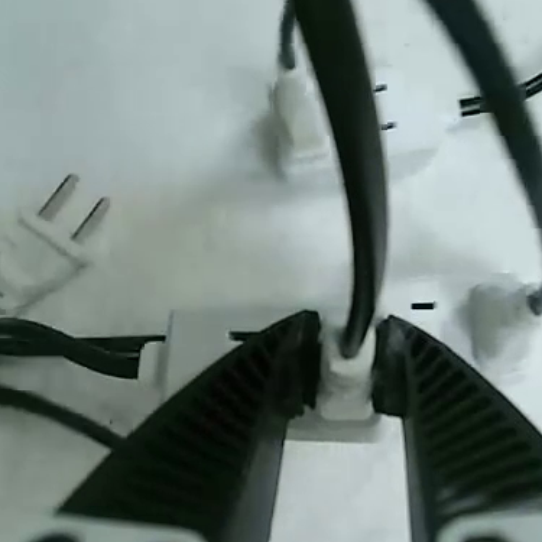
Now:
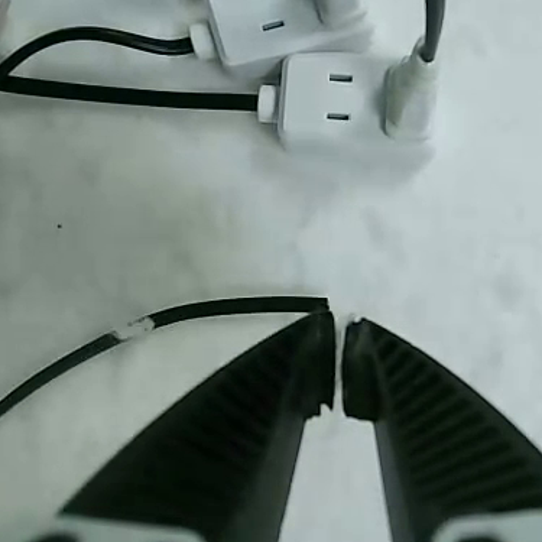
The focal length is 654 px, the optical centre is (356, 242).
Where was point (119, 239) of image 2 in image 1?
hidden
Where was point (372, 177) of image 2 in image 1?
hidden
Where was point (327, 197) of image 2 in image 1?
hidden
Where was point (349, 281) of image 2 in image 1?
hidden
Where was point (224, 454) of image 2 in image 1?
on the gripper
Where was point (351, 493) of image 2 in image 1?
out of view
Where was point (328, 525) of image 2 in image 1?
out of view
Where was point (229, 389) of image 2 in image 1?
on the gripper
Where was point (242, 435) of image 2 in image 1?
on the gripper
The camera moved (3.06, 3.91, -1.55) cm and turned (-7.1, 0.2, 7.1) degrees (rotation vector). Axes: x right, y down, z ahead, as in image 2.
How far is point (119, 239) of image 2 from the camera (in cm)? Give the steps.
Same point in image 1: hidden, so can't triangulate
Estimated depth ≈ 21.1 cm
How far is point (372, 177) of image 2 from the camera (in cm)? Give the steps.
Same point in image 1: hidden, so can't triangulate
Estimated depth ≈ 21.2 cm
